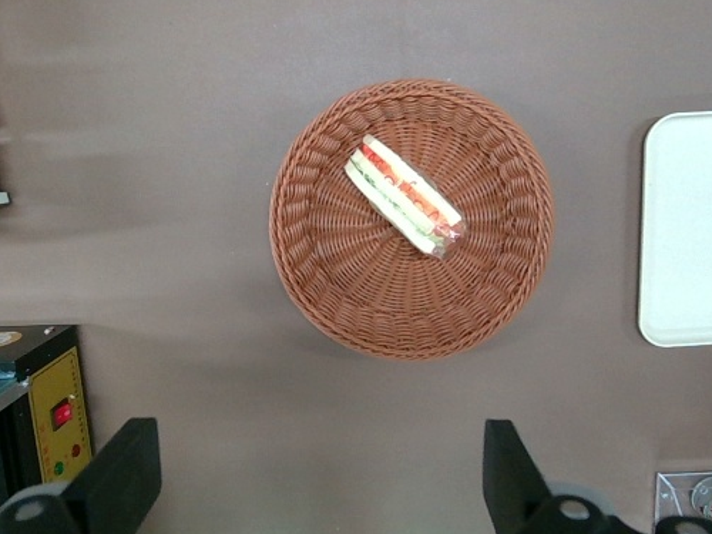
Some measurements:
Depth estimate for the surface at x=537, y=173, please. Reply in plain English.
The distance from the camera to the surface at x=537, y=173 is 55.0 centimeters.
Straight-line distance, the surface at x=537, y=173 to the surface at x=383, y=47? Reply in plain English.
The Euclidean distance from the surface at x=537, y=173 to the surface at x=383, y=47 measures 21.1 centimeters.
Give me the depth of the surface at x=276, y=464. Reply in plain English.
From the lens, the surface at x=276, y=464 is about 69.5 centimeters away.
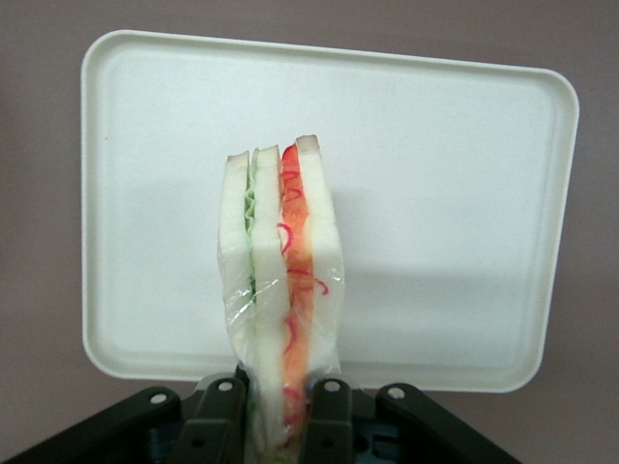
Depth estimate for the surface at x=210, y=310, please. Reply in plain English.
The distance from the camera to the surface at x=210, y=310 is 30.8 centimeters.
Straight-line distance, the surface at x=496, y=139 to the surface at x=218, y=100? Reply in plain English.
The Euclidean distance from the surface at x=496, y=139 to the surface at x=218, y=100 measures 22.3 centimeters.
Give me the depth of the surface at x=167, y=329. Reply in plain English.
From the lens, the surface at x=167, y=329 is about 30.9 centimeters away.
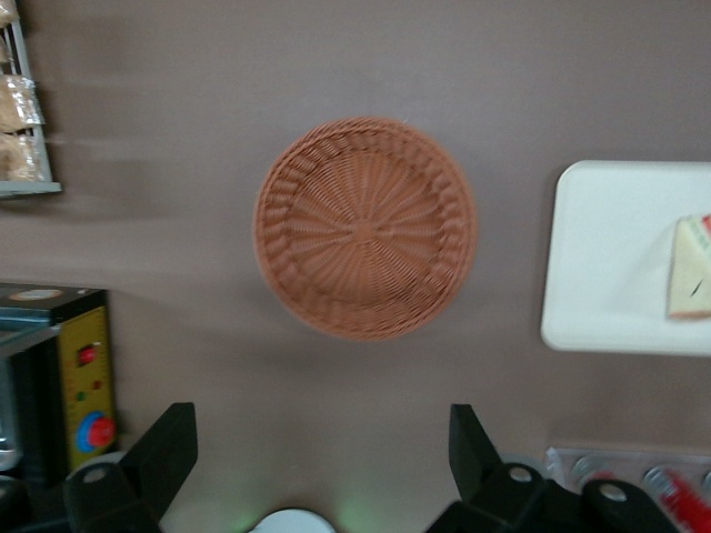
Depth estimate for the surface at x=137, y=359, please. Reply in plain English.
The distance from the camera to the surface at x=137, y=359 is 68.4 centimeters.
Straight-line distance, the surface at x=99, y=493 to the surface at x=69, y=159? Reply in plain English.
The Euclidean distance from the surface at x=99, y=493 to the surface at x=69, y=159 measures 67.9 centimeters.
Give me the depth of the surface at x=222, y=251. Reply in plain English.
From the lens, the surface at x=222, y=251 is about 64.1 centimeters away.
